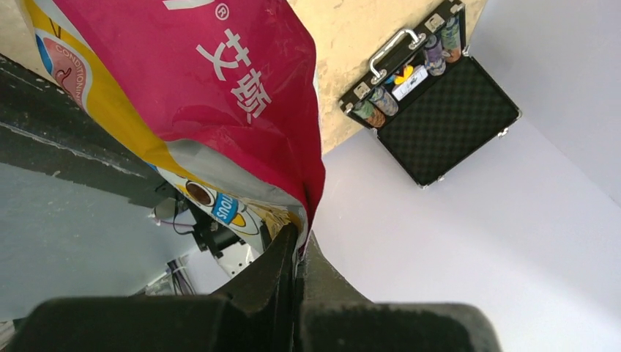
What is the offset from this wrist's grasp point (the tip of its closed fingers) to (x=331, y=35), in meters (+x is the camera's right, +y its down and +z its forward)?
(0.033, -0.250, 0.346)

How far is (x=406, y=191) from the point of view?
0.87 metres

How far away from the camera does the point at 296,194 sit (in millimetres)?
128

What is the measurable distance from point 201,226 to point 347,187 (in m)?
0.44

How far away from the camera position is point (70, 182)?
1.392 feet

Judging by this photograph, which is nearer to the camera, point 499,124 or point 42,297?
point 42,297

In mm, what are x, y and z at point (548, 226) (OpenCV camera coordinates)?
(593, 120, 793)

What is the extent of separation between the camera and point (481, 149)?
857mm

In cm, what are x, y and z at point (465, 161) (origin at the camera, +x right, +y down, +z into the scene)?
(41.0, -4.7, 85.7)

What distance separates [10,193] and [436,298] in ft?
2.80

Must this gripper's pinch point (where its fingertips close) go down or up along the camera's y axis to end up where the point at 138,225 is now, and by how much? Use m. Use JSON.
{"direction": "down", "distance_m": 0.069}

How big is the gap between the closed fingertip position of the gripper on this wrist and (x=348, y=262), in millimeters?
744

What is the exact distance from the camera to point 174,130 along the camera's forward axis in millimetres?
132

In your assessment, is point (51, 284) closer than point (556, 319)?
Yes

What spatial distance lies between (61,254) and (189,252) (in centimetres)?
37.0

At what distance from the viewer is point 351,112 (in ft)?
2.26

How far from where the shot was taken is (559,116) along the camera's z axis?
754 millimetres

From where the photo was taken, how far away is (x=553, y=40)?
64.3 centimetres

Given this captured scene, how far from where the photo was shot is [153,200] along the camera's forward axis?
577 millimetres

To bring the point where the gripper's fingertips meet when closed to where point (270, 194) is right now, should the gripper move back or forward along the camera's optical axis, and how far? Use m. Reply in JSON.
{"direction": "back", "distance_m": 0.018}

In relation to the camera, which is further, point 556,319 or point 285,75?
point 556,319

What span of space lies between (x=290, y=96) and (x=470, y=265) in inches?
32.63

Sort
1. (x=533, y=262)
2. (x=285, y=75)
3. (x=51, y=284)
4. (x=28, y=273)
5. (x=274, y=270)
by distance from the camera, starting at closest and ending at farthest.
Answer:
(x=274, y=270)
(x=285, y=75)
(x=28, y=273)
(x=51, y=284)
(x=533, y=262)

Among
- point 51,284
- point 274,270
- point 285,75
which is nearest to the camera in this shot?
point 274,270

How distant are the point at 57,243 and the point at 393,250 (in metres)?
0.72

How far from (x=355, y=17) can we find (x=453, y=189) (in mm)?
552

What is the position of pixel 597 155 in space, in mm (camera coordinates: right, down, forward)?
(666, -54, 733)
